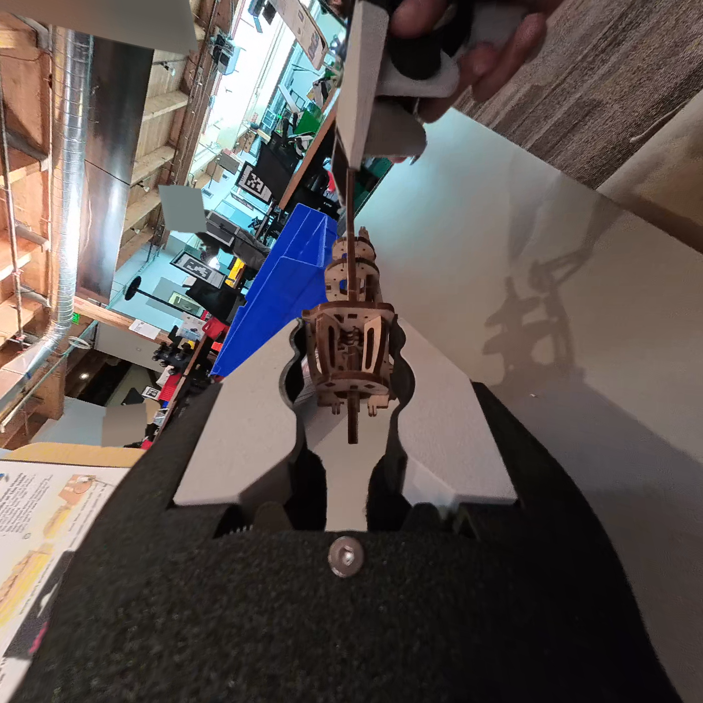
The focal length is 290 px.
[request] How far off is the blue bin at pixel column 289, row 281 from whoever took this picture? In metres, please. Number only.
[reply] 0.409
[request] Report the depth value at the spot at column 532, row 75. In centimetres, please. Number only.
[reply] 144.7
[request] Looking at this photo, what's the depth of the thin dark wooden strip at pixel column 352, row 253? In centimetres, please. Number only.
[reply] 14.0
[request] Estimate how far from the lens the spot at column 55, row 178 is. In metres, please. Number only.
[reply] 3.300
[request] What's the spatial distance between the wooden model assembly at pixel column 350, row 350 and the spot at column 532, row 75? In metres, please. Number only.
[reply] 2.087
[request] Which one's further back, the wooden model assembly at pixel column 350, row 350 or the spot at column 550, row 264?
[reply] spot at column 550, row 264
